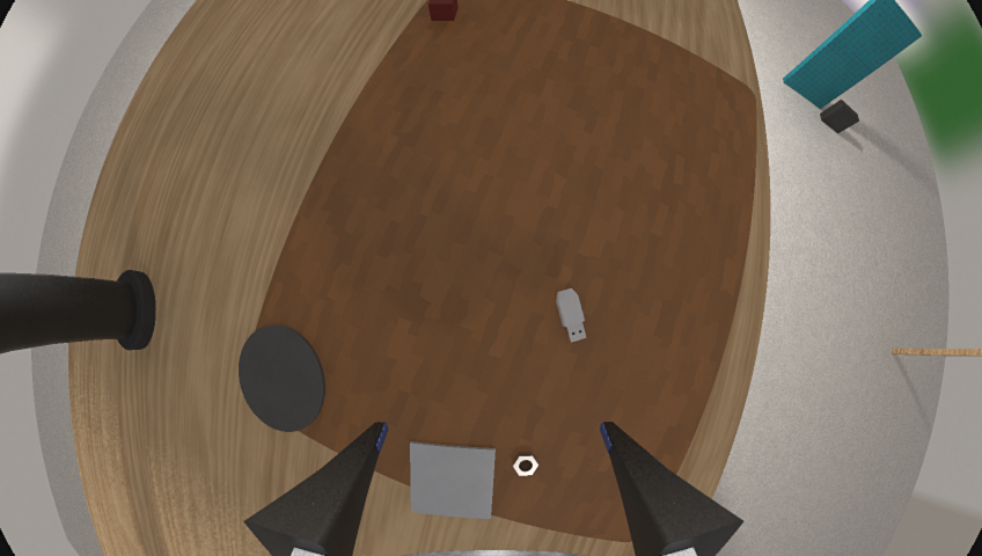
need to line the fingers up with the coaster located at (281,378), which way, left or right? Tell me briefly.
For alignment with the coaster located at (281,378), the direction of travel is left.
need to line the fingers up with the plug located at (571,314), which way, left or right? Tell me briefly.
For alignment with the plug located at (571,314), the direction of travel is right.
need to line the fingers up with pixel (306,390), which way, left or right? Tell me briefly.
For alignment with pixel (306,390), the direction of travel is left.
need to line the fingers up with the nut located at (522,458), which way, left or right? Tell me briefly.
For alignment with the nut located at (522,458), the direction of travel is right.
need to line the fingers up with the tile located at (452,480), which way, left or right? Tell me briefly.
For alignment with the tile located at (452,480), the direction of travel is left.
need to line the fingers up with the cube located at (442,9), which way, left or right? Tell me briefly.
For alignment with the cube located at (442,9), the direction of travel is left.
